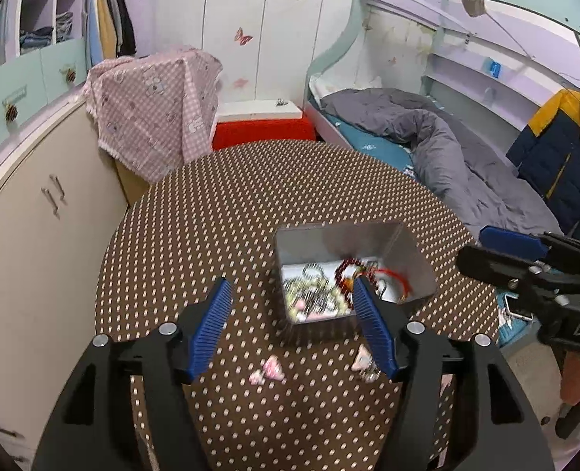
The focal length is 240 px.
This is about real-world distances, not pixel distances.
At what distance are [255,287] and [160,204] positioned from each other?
195mm

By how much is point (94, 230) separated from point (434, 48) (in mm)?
2687

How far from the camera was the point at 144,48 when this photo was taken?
0.956 m

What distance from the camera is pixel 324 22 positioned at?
1197 millimetres

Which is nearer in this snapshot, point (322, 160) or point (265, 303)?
point (265, 303)

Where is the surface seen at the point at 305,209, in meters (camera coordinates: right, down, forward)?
(0.022, -0.037, 0.342)

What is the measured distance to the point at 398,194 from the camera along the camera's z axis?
0.392 metres

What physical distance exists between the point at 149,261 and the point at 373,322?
0.857 feet

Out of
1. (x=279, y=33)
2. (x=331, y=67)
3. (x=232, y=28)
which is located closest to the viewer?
(x=232, y=28)

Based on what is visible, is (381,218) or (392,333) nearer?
(392,333)

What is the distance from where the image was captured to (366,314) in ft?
0.312

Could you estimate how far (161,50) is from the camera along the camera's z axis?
107.1cm

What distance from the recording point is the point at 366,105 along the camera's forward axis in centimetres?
130.6

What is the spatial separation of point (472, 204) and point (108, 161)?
5.042 ft

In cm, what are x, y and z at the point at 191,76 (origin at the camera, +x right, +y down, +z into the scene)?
(-39.3, -61.4, 75.5)

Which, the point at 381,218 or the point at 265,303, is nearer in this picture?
the point at 265,303

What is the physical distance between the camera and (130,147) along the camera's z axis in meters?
0.880

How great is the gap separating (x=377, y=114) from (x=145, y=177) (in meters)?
1.286

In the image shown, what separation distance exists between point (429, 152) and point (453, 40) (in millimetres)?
1496

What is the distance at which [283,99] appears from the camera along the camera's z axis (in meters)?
1.602

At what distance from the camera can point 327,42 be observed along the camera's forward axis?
132.0cm

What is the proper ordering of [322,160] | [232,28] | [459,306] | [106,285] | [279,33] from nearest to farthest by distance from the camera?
1. [106,285]
2. [459,306]
3. [322,160]
4. [232,28]
5. [279,33]

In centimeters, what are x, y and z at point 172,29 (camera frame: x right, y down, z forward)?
(-75.4, -127.3, 98.6)
